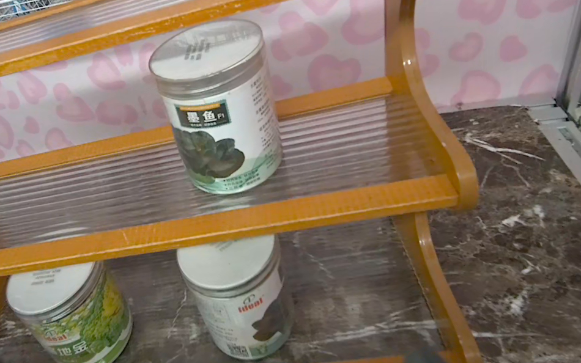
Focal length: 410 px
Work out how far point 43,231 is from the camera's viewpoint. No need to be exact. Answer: 318 mm.
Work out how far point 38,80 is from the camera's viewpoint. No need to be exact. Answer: 597 mm.
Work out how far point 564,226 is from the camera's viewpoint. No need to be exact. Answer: 474 mm.
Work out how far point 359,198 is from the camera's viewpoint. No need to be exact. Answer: 303 mm.
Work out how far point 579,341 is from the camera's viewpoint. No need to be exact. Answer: 397 mm.
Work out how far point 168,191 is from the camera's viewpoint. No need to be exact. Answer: 339 mm.
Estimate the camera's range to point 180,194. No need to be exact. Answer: 334 mm.
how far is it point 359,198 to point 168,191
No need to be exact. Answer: 153 mm.
